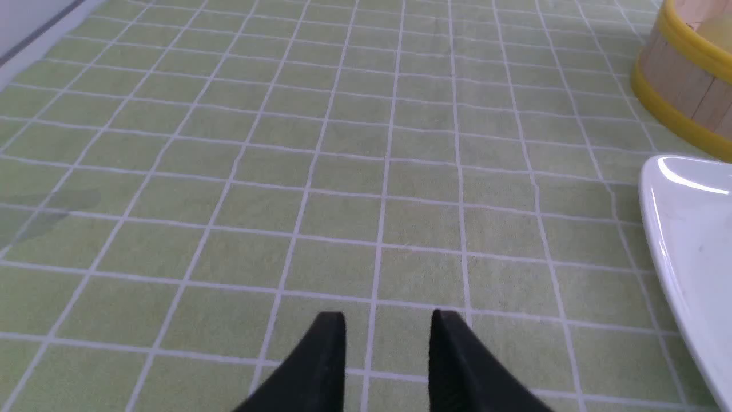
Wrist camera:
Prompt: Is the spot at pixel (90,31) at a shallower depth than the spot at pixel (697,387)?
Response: No.

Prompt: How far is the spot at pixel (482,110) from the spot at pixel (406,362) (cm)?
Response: 24.0

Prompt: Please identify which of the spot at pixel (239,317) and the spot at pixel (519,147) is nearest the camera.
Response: spot at pixel (239,317)

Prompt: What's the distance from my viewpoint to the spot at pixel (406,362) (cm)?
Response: 24.7

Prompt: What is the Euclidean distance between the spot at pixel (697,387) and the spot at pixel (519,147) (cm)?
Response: 19.3

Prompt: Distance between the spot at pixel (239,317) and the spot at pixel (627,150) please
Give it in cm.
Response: 30.3

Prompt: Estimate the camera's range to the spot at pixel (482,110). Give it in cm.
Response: 41.5

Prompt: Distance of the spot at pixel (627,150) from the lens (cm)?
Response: 38.6

